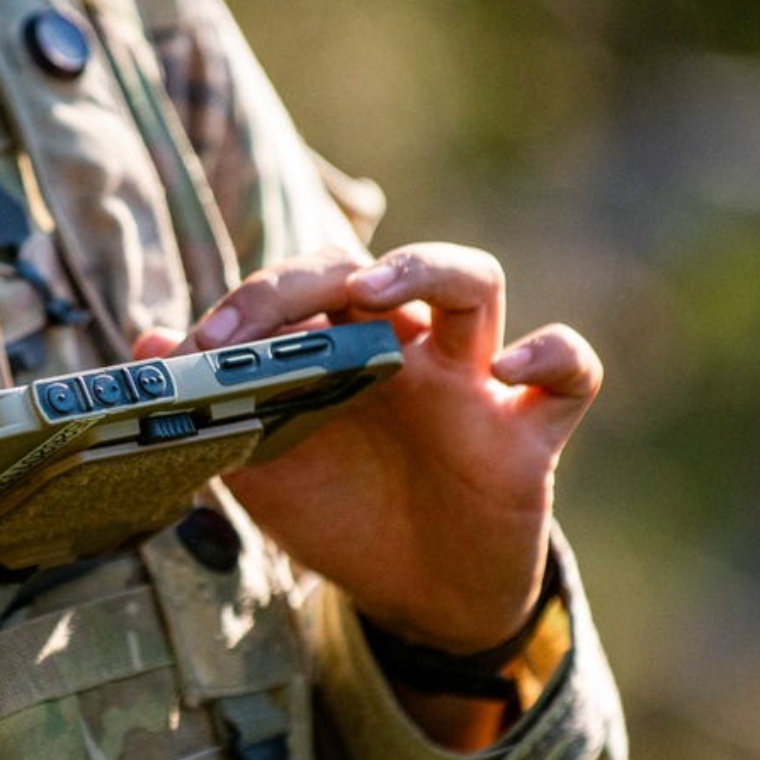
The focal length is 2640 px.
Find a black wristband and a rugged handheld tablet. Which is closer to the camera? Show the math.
Black wristband: at (466, 665), depth ≈ 95.1 cm
Rugged handheld tablet: at (75, 465), depth ≈ 75.3 cm
Compare the depths: 75.3 < 95.1
Closer: rugged handheld tablet
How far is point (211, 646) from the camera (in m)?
0.902
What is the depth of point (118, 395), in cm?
74.2
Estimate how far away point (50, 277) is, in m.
0.918
